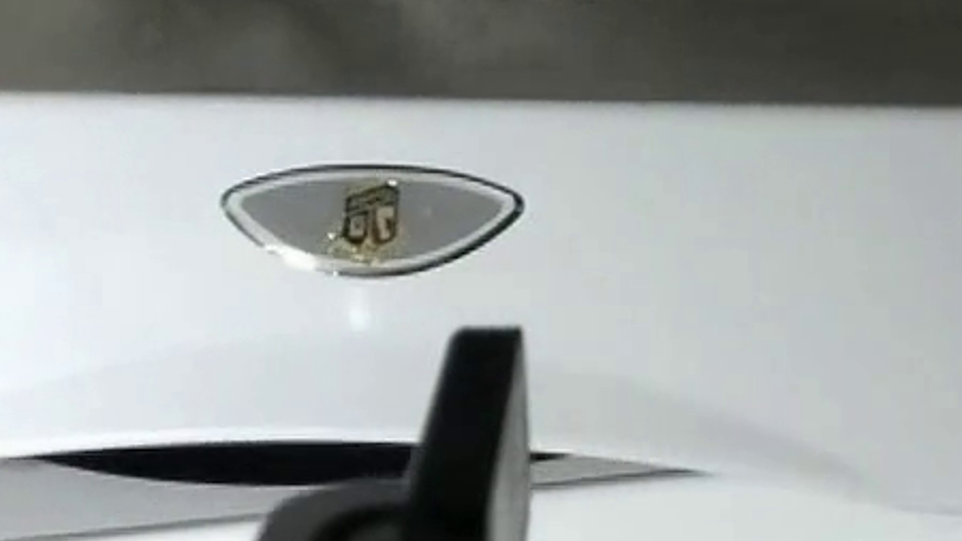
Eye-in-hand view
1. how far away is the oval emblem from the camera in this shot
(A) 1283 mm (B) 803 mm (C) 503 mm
(C) 503 mm
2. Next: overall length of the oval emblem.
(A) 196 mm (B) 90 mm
(B) 90 mm
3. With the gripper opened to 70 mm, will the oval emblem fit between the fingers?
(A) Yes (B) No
(A) Yes
